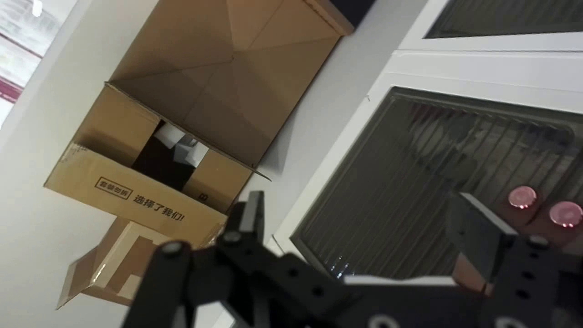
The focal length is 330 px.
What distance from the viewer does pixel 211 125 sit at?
1.072 meters

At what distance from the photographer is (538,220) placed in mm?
185

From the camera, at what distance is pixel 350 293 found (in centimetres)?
8.5

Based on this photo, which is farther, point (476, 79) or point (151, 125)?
point (151, 125)

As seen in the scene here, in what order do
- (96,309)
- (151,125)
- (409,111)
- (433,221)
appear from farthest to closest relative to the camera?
(96,309) > (151,125) > (409,111) > (433,221)

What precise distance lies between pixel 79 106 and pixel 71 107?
0.022 metres

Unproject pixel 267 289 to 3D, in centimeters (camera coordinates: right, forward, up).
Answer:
(-0.7, 9.3, -3.5)

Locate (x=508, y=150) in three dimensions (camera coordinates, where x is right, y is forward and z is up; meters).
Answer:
(0.143, 0.221, 0.010)

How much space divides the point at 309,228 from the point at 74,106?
1003 millimetres

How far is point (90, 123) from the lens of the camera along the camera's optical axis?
0.930 metres

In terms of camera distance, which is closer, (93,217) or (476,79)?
(476,79)

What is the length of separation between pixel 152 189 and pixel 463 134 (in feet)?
3.083

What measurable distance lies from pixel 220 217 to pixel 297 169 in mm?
327

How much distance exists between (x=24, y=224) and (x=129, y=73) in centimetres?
66.0

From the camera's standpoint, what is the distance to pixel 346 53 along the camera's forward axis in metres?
1.090

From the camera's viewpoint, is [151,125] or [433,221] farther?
[151,125]

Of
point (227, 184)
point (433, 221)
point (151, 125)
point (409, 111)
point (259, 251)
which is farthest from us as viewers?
point (227, 184)

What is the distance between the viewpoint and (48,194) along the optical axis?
3.651ft

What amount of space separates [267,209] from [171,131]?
448 millimetres

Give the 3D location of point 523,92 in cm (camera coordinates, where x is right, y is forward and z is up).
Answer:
(15.6, 22.6, 4.9)

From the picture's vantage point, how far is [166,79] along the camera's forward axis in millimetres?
988

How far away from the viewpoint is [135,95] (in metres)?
0.961

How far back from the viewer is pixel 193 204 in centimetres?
106.1
